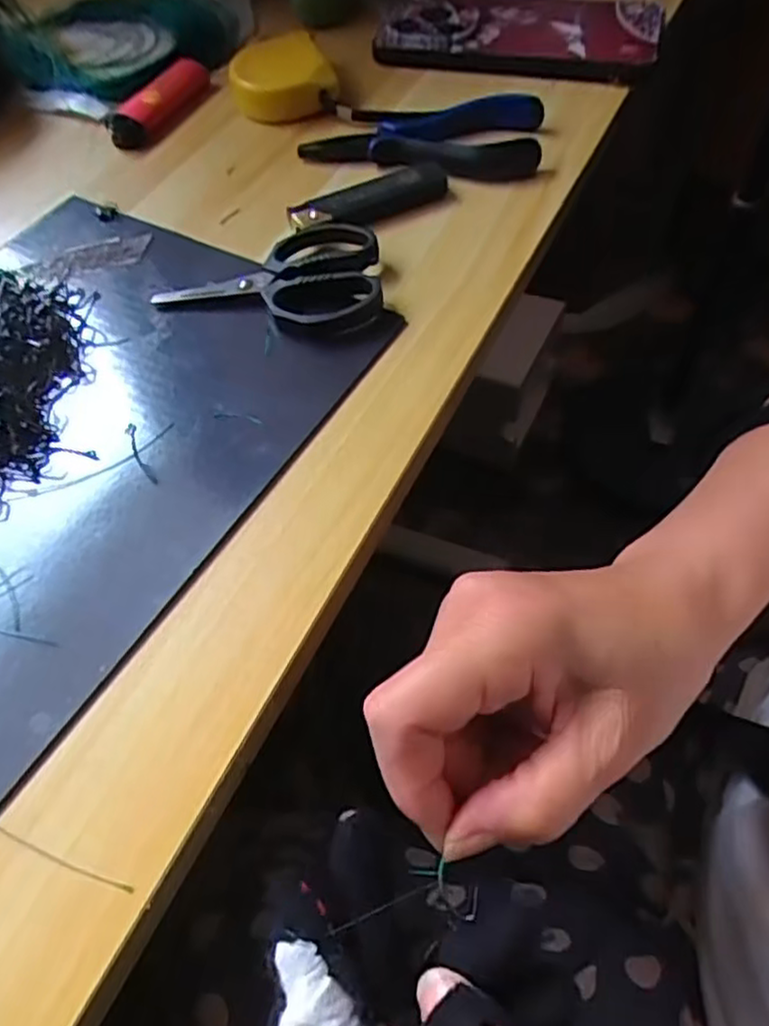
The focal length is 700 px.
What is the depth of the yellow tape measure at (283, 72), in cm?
39.8
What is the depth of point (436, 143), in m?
0.356
